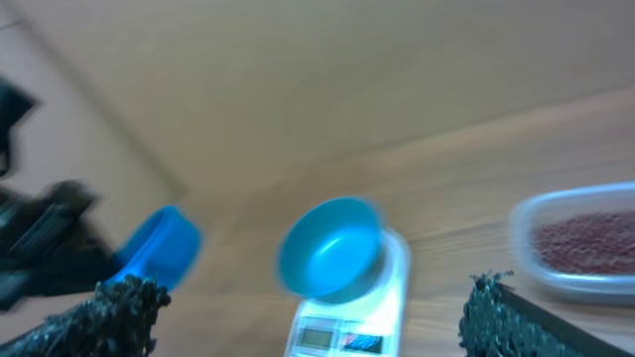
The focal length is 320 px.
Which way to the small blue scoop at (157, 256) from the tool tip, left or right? Left.
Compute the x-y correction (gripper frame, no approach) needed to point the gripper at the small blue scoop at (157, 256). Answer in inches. Left: 5.6 inches and down: 4.5 inches.
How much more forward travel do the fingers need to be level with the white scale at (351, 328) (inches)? 9.4 inches.
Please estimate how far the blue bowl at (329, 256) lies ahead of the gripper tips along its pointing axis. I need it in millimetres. 352 millimetres.
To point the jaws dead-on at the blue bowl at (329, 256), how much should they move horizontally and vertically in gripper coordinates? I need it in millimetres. Right: 22 millimetres and down: 264 millimetres.
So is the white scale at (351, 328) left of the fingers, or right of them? Right.
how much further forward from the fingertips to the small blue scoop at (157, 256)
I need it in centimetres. 16.0 centimetres.
